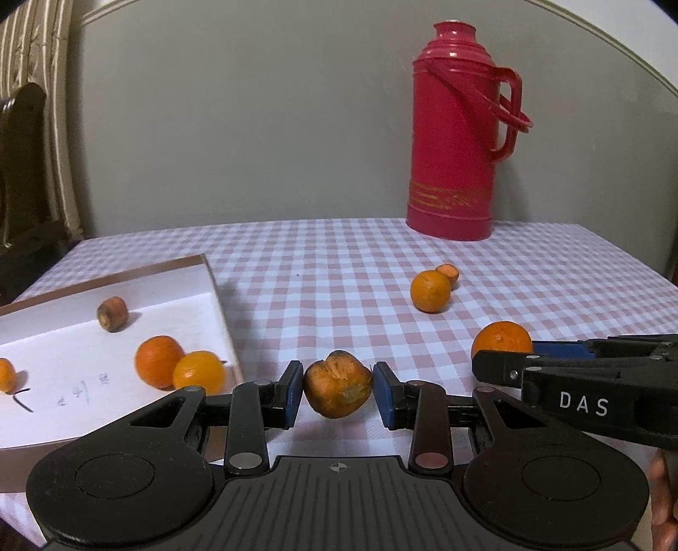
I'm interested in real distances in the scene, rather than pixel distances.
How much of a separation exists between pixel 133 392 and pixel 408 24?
0.671m

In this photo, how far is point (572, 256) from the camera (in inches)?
16.68

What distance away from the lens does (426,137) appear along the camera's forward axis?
0.427 m

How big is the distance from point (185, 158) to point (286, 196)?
217 mm

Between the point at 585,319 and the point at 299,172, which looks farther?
the point at 299,172

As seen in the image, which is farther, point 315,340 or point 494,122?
point 494,122

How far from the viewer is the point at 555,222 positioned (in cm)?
61.0

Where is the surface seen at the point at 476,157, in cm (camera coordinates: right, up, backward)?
(20.4, 19.9, -40.7)

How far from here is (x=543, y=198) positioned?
581 millimetres

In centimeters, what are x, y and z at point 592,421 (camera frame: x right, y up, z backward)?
(8.2, -4.2, -7.2)

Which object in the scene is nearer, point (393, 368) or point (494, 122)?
point (393, 368)

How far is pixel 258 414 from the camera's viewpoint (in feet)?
0.271

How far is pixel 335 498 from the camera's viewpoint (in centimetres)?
5.1

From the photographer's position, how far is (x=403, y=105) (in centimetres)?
49.5

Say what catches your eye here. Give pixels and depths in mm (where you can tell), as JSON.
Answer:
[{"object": "small orange", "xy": [5, 375]}, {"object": "bruised carrot chunk", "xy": [337, 388], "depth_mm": 134}, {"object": "checked tablecloth", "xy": [318, 263], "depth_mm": 390}, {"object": "white box", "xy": [209, 281]}, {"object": "tall red thermos", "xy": [458, 136], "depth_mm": 396}]

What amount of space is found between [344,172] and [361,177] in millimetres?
33

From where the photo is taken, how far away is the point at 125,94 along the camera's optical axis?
1.427ft

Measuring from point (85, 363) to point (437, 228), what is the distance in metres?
0.487
